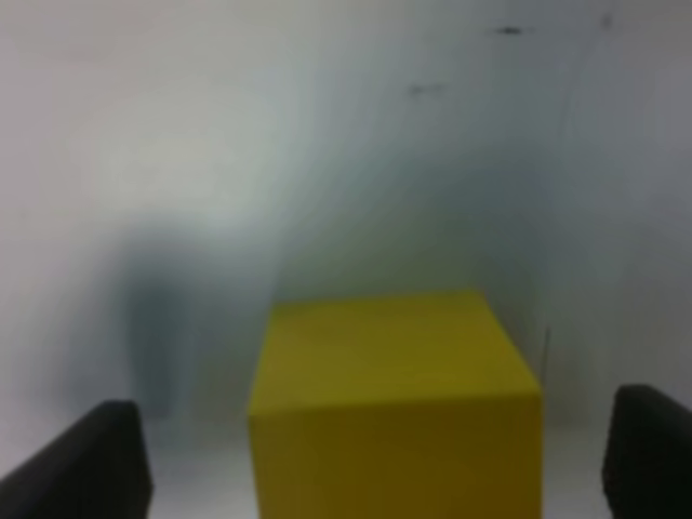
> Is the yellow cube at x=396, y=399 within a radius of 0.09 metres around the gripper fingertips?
yes
